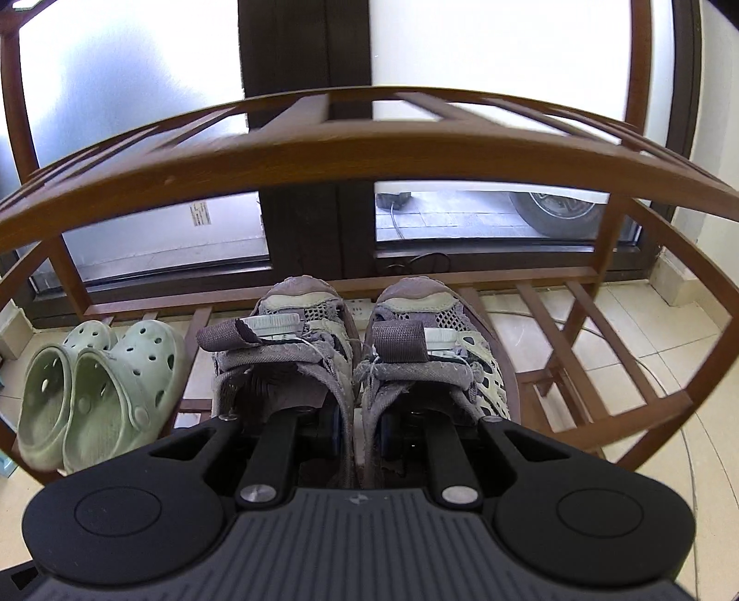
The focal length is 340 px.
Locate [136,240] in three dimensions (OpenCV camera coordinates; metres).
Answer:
(-0.485, -0.153, 0.629)

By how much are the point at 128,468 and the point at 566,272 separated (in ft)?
1.452

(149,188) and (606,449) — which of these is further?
(606,449)

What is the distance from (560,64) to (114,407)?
32.29 inches

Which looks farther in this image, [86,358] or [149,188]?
[86,358]

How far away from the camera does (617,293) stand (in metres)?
0.733

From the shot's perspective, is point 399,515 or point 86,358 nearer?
point 399,515

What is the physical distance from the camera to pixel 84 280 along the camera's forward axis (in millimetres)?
673

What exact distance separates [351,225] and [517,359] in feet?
1.323

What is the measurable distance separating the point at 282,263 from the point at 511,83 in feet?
1.856

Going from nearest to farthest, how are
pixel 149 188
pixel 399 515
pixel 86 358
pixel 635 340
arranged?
pixel 399 515 → pixel 149 188 → pixel 86 358 → pixel 635 340

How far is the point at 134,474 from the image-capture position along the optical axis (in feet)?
0.175

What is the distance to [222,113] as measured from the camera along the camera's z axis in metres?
0.216

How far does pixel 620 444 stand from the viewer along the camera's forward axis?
432mm

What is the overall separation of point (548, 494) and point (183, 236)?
0.733 meters

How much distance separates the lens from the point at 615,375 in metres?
0.544

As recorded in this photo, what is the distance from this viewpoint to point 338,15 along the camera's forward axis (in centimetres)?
38.8

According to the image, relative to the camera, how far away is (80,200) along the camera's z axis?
0.244 ft

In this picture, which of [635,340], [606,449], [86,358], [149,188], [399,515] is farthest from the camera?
[635,340]

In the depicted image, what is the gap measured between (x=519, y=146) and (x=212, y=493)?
0.103 m

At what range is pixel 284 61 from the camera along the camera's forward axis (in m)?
0.429

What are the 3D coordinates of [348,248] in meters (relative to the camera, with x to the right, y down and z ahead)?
(-0.020, -0.120, 0.660)

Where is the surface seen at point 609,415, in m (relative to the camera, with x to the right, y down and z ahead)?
(0.205, 0.086, 0.217)
